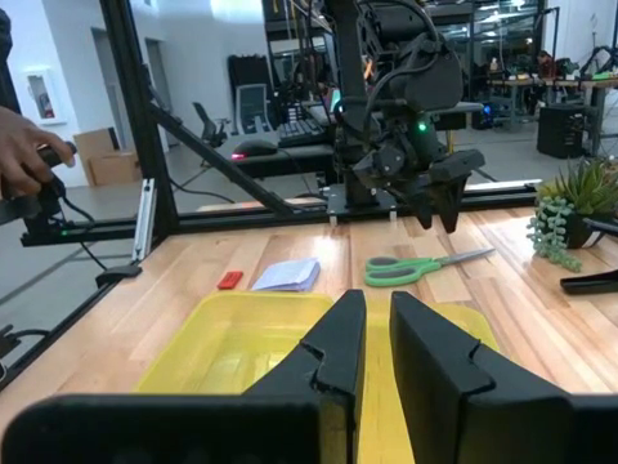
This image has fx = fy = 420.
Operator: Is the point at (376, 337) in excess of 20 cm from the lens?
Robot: yes
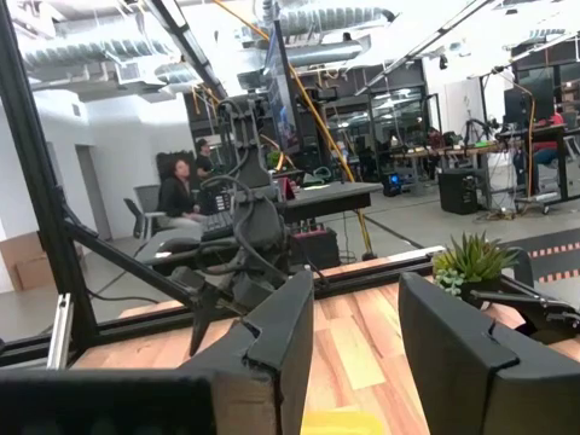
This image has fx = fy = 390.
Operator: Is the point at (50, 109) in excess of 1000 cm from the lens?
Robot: no
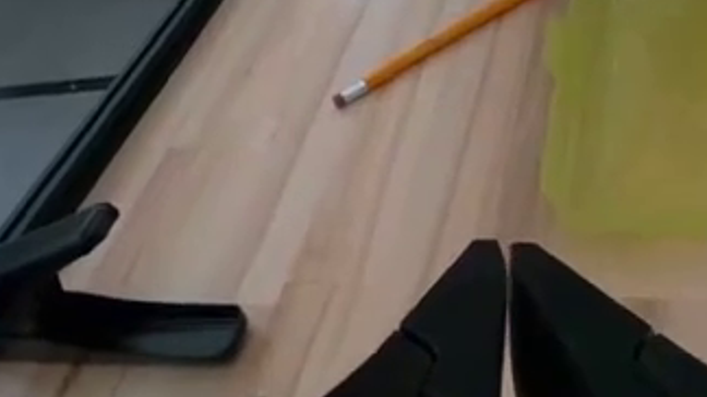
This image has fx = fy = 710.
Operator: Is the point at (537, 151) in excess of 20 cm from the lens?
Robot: yes
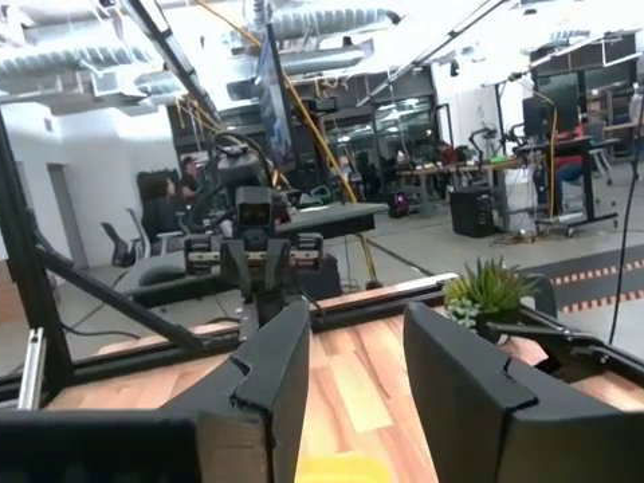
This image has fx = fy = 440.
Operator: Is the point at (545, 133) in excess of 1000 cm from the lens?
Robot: no
